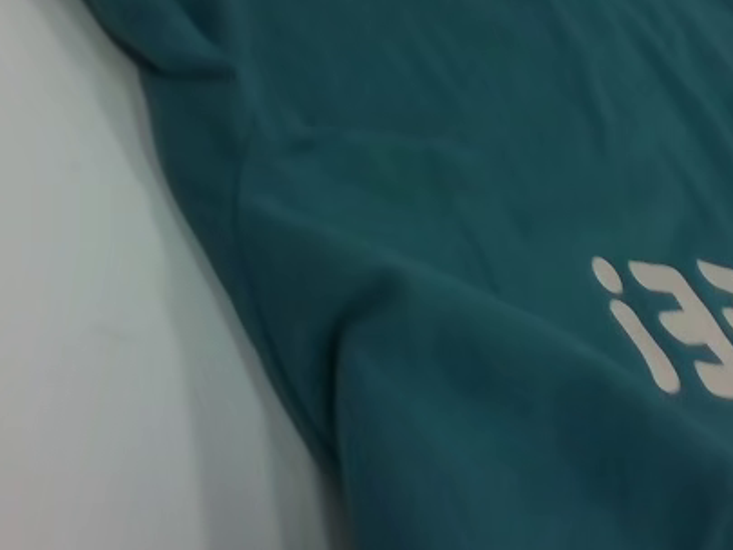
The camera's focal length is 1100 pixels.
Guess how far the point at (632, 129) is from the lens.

44.1 cm

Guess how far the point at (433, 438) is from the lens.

22.5 cm

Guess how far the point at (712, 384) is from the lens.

34.5 cm

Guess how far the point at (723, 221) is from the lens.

43.1 cm

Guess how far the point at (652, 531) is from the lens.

24.1 cm

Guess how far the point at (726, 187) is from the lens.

45.7 cm

